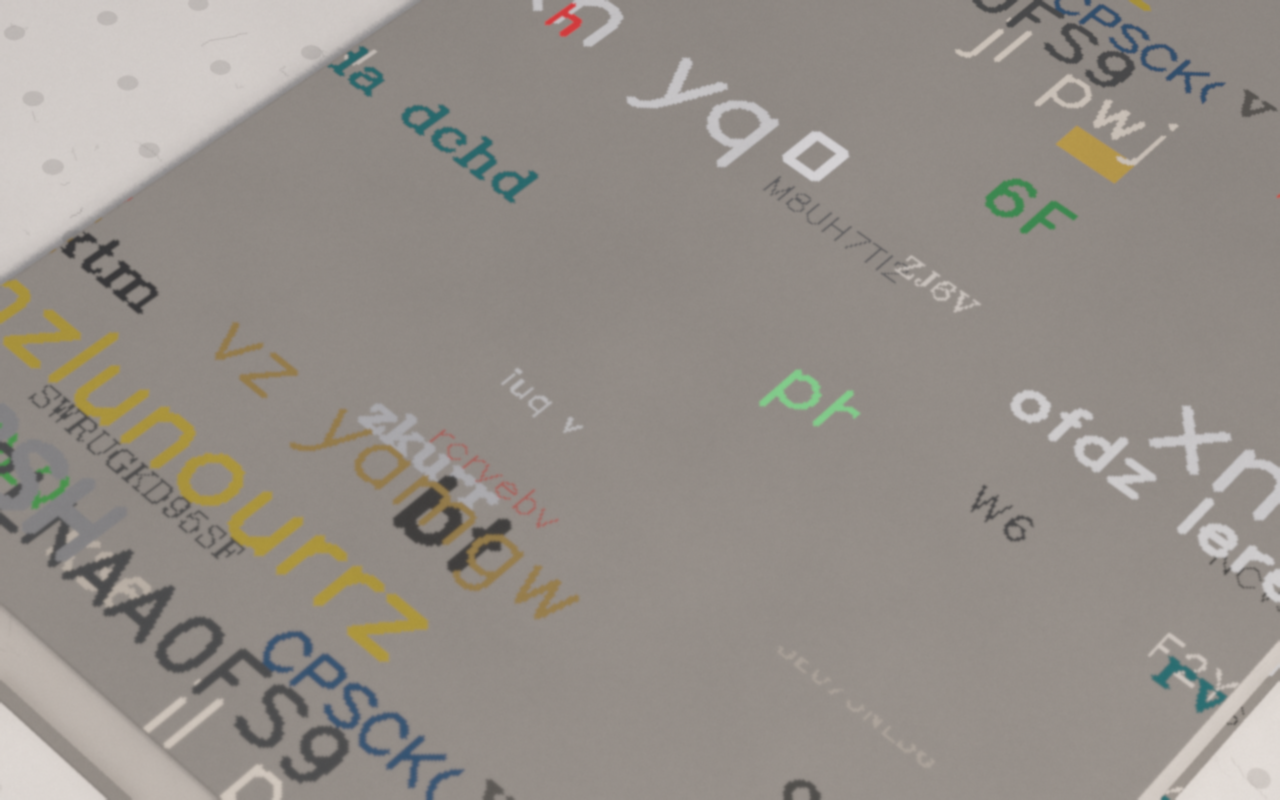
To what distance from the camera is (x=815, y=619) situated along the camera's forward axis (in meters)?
0.345

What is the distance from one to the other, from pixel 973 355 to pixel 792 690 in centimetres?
6.3

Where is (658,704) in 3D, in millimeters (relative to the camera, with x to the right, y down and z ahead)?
(2, 38, 335)

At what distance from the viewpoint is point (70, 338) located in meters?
0.360

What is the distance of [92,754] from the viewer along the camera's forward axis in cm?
35.0

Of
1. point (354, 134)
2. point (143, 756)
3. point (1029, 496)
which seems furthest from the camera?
point (354, 134)

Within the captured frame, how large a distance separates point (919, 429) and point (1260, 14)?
0.352 feet

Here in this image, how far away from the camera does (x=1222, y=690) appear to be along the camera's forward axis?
34.5 cm

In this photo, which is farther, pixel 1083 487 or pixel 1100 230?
pixel 1100 230

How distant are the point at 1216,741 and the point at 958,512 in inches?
2.05

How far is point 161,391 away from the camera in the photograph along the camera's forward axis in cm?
35.7

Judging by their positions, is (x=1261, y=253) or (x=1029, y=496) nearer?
(x=1029, y=496)

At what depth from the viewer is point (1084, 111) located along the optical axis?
0.408 metres

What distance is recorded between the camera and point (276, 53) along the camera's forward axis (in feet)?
1.433

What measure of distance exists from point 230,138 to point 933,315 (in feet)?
0.343

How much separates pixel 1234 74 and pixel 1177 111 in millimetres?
14

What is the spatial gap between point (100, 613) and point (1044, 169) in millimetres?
156

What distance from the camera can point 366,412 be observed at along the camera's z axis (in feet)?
1.175

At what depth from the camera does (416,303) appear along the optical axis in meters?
0.371

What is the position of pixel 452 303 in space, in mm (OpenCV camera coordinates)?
(-26, -13, 371)

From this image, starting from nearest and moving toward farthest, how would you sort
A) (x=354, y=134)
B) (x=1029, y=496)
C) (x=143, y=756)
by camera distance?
(x=143, y=756), (x=1029, y=496), (x=354, y=134)

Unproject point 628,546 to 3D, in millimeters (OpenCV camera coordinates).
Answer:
(-2, 19, 349)
